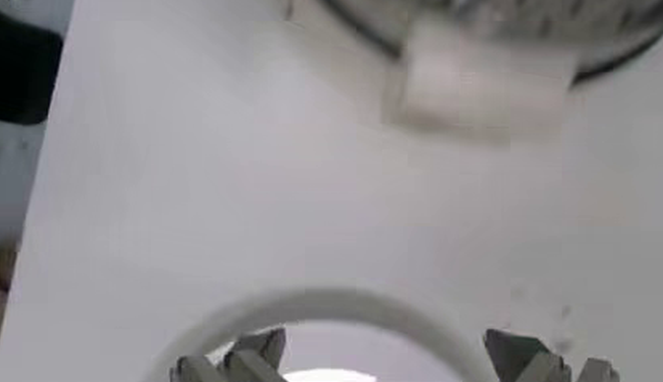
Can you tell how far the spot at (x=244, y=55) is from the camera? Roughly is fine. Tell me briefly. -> Its depth is about 0.45 meters.
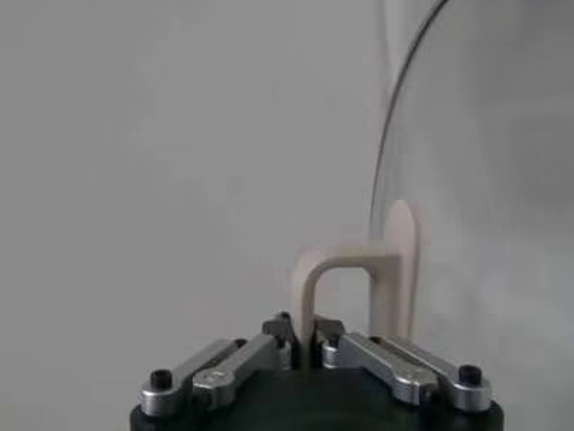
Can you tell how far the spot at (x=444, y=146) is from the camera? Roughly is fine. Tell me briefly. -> Its depth is about 0.40 meters.
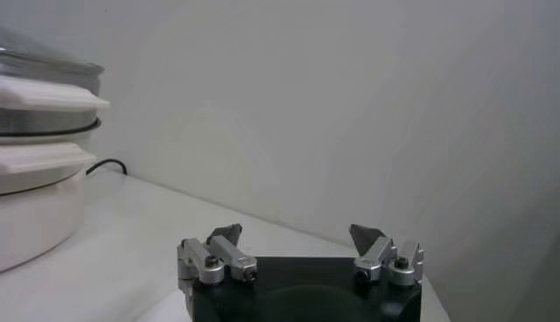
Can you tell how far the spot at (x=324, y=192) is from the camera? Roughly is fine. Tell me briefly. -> Its depth is about 0.54 meters.
